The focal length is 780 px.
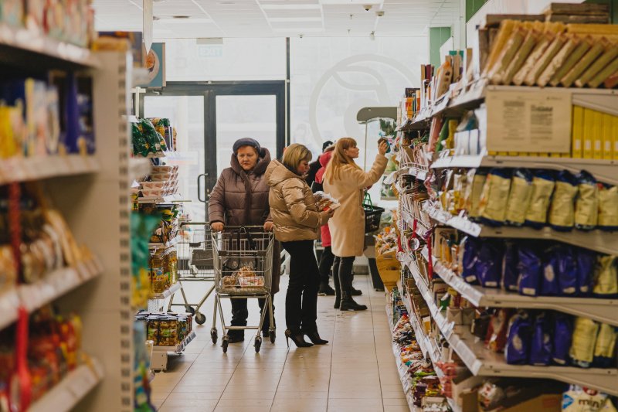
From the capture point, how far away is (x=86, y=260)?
7.43ft

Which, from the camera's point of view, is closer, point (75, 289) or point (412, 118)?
point (75, 289)

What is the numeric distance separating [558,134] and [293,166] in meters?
3.49

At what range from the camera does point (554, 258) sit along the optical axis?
317 centimetres

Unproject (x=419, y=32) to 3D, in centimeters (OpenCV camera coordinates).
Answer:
(171, -269, 1209)

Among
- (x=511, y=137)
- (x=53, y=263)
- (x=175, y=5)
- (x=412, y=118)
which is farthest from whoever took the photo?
(x=175, y=5)

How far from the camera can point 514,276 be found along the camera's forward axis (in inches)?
128

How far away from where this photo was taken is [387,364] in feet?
20.1

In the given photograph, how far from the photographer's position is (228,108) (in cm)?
1280

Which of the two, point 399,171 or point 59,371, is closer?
point 59,371

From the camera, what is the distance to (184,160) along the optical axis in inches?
510

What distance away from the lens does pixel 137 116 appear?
6309 mm

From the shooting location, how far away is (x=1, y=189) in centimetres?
197

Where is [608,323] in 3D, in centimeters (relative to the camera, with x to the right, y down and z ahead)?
(119, 47, 310)

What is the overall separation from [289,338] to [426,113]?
300cm

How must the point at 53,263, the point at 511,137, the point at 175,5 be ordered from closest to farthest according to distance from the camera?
the point at 53,263 < the point at 511,137 < the point at 175,5

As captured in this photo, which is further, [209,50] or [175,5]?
[209,50]

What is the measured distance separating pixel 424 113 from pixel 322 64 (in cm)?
779

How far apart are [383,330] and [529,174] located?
4.49 meters

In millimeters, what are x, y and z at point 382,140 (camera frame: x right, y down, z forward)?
(732, -658, 7816)

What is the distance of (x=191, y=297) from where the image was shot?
9.47m

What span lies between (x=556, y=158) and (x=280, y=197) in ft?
11.4

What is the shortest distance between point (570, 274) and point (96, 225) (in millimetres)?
1866
